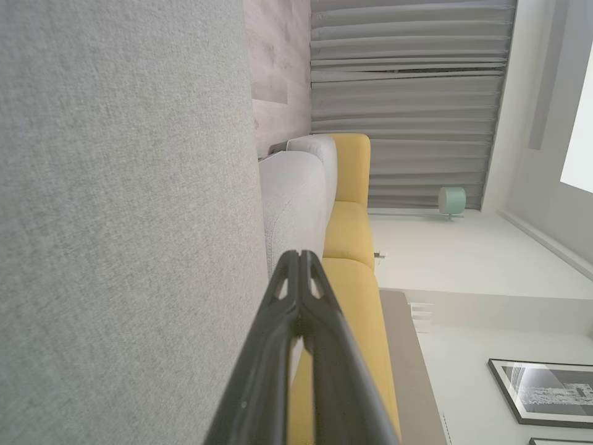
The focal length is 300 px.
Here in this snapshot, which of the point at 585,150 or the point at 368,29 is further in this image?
the point at 368,29

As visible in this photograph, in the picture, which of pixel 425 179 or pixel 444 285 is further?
pixel 425 179

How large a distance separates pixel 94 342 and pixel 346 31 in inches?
147.37

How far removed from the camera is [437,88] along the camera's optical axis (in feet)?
10.68

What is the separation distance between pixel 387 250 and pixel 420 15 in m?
2.42

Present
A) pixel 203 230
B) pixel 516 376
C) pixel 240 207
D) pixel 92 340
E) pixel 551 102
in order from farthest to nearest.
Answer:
pixel 551 102
pixel 516 376
pixel 240 207
pixel 203 230
pixel 92 340

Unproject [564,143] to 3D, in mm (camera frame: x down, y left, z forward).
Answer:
(-695, -2358, 2599)

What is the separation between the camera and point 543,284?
2004mm

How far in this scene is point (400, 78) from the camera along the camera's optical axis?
3277mm

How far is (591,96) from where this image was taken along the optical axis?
232.6cm

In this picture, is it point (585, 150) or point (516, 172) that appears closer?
point (585, 150)

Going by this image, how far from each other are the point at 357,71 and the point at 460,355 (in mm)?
2901

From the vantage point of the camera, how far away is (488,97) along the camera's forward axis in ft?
10.54

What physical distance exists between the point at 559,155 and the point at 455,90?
3.908 ft

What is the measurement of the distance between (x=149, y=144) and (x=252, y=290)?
210 mm

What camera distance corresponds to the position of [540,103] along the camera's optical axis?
2960mm

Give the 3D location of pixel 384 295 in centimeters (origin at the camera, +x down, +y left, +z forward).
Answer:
(47.6, -57.5, 195.8)

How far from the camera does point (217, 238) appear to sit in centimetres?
23.9

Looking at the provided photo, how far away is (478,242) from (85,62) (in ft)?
10.18

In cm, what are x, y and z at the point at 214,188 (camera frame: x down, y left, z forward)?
(-2.6, 6.4, 23.5)

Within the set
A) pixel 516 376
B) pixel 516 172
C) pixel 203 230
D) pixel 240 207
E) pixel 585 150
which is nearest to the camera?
pixel 203 230

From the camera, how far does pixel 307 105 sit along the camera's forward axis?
325.0cm

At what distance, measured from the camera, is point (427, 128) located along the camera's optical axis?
11.165 ft
